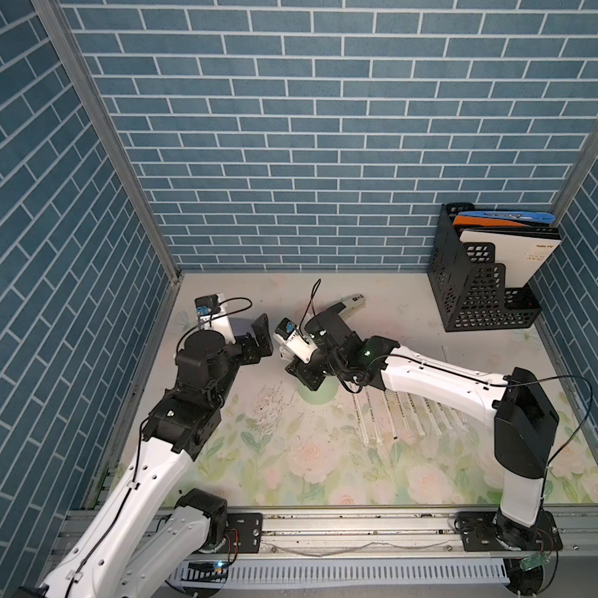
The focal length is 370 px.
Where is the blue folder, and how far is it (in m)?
(524, 217), 0.965 m
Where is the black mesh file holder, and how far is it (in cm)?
(469, 291), 94.1 cm
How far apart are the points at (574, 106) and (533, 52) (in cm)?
18.3
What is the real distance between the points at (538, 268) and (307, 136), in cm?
70.5
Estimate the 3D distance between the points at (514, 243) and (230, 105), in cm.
76.9
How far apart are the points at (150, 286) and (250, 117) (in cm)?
59.9
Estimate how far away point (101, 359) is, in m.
0.882
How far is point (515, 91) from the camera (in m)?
0.841
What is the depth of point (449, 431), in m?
0.893
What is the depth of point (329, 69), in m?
0.799
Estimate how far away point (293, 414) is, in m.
0.923
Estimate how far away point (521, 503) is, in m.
0.605
